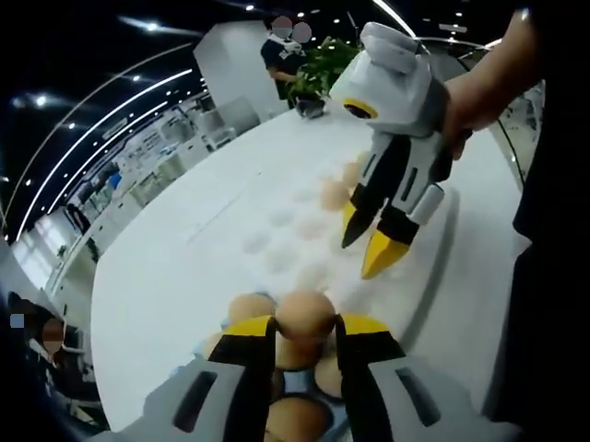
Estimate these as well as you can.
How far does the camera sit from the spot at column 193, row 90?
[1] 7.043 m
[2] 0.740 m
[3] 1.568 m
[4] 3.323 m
[4]
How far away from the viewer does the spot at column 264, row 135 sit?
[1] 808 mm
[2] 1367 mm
[1]
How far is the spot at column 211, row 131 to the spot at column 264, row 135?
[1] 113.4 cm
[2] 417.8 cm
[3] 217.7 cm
[3]
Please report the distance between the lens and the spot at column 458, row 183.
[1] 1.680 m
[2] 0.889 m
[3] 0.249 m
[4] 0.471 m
[3]
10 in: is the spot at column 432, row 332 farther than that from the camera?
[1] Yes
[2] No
[2]
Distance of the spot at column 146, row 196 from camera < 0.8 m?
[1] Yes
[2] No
[2]
